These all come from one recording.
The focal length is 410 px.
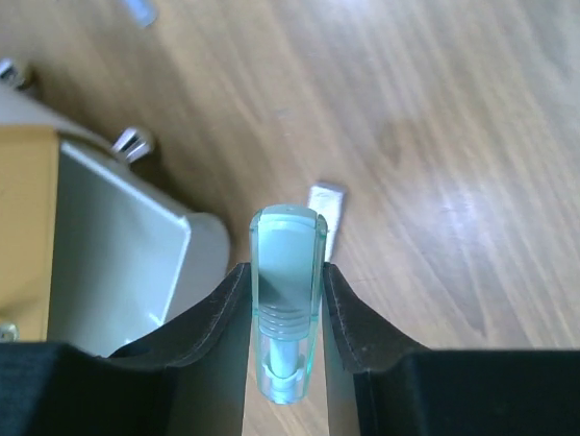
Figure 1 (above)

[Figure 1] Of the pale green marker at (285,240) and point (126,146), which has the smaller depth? Should be the pale green marker at (285,240).
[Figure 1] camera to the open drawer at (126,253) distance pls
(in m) It's roughly 0.320m from the lens.
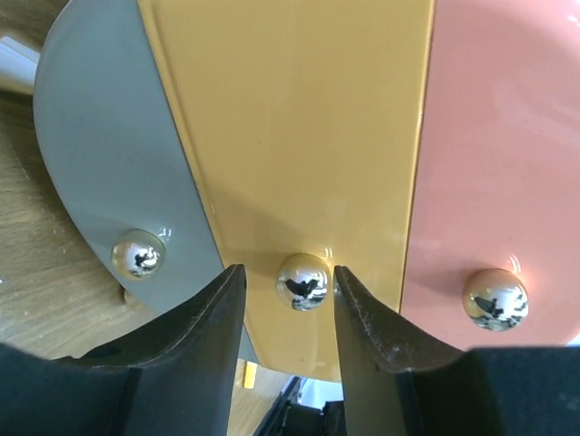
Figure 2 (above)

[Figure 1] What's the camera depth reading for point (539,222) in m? Roughly 0.219m.
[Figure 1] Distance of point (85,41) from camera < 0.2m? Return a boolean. False
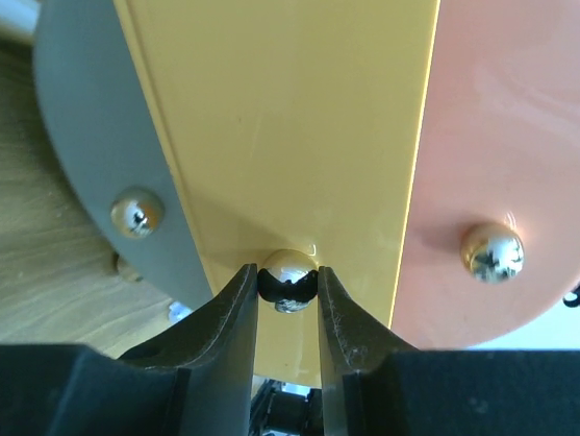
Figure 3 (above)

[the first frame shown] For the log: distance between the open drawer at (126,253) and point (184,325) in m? ~0.252m
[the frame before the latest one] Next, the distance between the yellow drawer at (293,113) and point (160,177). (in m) Close to 0.062m.
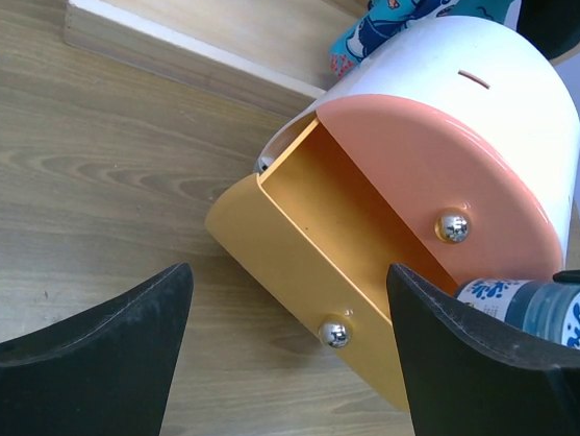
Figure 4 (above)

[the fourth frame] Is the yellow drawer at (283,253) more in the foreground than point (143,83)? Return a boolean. True
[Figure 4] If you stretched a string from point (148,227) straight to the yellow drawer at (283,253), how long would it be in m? My estimate is 0.167m.
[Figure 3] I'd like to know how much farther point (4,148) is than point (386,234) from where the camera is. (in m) Something like 0.055m.
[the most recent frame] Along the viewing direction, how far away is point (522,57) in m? Somewhere near 0.294m.
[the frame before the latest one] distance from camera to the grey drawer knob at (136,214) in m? It's roughly 0.180m from the lens.
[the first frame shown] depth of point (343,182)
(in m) Approximately 0.258m.
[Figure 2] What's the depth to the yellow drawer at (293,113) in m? Looks like 0.124m.
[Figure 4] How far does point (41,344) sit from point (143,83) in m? Roughly 0.375m in a straight line.
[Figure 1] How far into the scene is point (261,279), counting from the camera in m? Looks like 0.147m.
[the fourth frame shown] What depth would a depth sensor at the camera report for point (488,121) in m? About 0.238m from the camera.
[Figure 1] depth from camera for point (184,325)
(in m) Maybe 0.090m.
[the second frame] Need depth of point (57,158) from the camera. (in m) Looks like 0.166m.
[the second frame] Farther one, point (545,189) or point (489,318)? Point (489,318) lies farther out.
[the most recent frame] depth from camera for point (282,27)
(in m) I'd say 0.529m.
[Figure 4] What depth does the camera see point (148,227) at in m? That's 0.366m.
